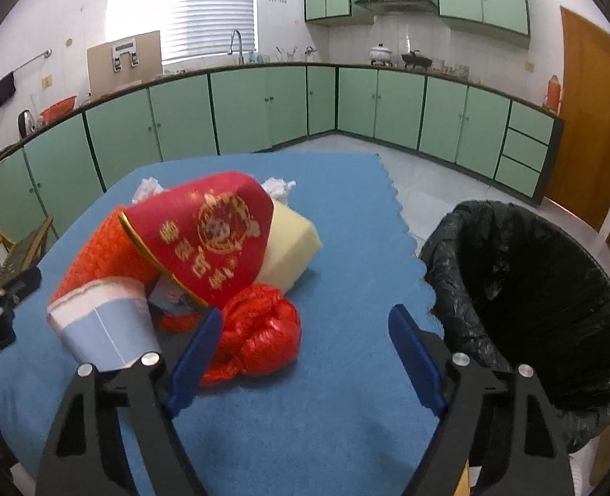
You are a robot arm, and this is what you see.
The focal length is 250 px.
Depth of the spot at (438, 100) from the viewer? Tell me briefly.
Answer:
Approximately 151.9 centimeters.
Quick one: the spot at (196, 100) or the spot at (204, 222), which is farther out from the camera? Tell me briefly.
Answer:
It's the spot at (196, 100).
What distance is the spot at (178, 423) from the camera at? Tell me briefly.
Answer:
Around 12.1 centimeters.
